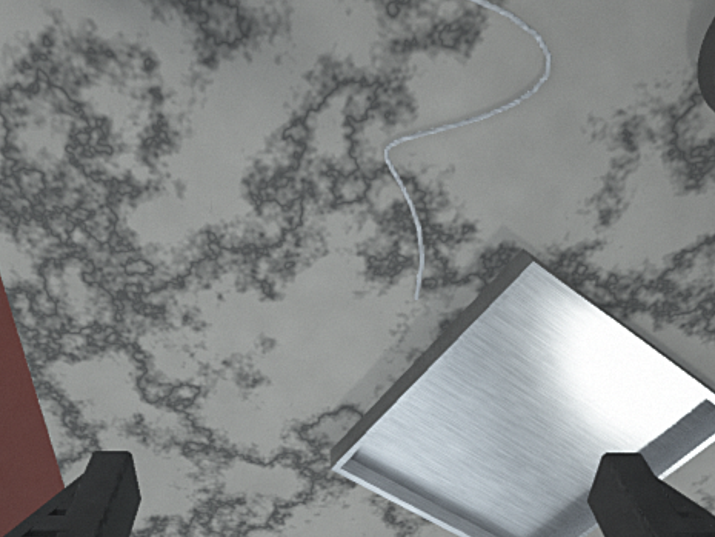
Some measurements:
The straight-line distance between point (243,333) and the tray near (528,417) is 23.8 cm.
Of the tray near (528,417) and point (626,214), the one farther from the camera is the tray near (528,417).
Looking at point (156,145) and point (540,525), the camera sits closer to point (156,145).
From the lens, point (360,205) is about 40.6 cm away.
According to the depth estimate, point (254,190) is 39.5 cm from the camera.
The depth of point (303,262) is 42.1 cm.
